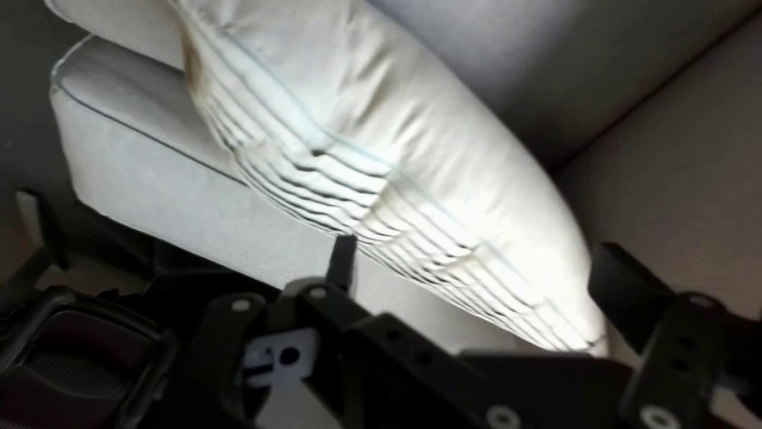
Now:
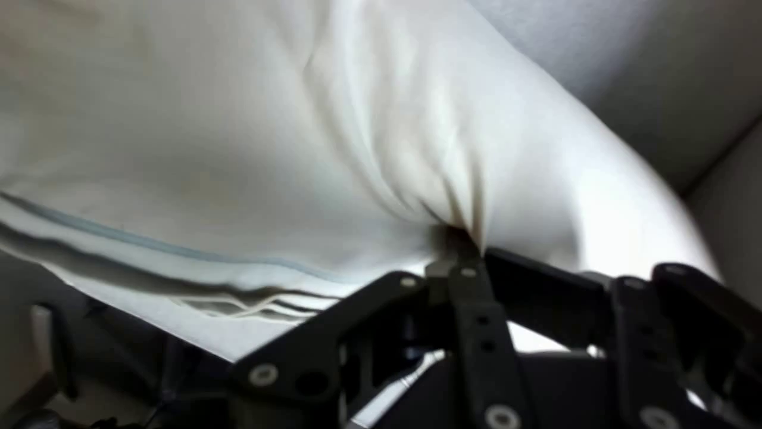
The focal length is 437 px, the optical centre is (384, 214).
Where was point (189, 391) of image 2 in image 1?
[175, 266]
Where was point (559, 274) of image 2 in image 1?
on the gripper
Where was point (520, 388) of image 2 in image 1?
on the gripper
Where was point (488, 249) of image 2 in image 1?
moved
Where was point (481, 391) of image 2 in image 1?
on the gripper
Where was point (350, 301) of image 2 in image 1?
on the gripper
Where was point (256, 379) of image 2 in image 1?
on the gripper
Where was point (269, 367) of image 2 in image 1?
on the gripper
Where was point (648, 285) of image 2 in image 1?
on the gripper
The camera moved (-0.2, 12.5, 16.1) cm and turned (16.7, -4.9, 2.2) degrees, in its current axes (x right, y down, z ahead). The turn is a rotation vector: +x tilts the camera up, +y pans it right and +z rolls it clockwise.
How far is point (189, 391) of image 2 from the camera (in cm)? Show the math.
Match in image 1: (175, 266)
Lens distortion: small
With the camera's turn undone = (175, 266) rotated by (-16.7, 4.9, -2.2) degrees = (209, 407)
Parallax in x = 209 - 189 = 20 px
Pixels from centre = 209 - 384 = -175 px
Depth = (focal length * move right - pixels from centre * move ahead) / parallax = (437 * (-0.2) - (-175) * 16.1) / 20 = (-87.4 - (-2817.5)) / 20 = 2730.1 / 20 = 136.5 cm
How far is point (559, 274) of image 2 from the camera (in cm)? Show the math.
Match in image 1: it moves with the camera, so can't triangulate
Estimated depth ≈ 12.8 cm
